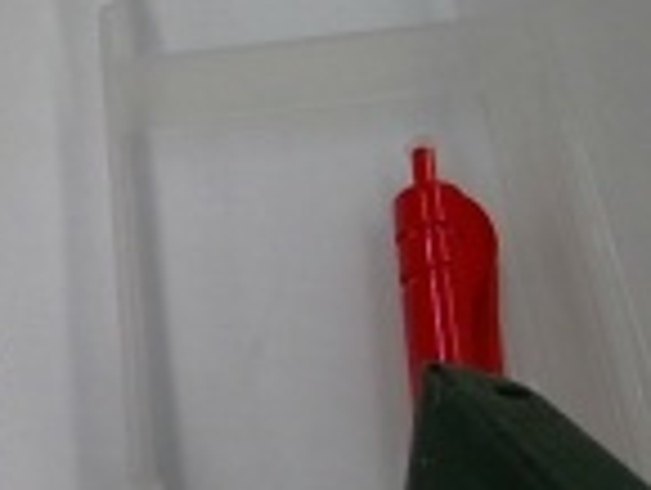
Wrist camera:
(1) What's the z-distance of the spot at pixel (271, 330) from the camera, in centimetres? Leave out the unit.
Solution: 16.9
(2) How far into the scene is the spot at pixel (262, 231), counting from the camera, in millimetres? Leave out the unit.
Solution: 178
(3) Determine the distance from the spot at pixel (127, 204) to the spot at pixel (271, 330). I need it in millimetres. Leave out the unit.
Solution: 35
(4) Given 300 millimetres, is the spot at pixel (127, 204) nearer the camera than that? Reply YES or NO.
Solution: YES
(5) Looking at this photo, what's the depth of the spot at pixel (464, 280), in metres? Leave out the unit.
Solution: 0.164
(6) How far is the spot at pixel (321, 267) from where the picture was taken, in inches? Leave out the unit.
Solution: 6.9
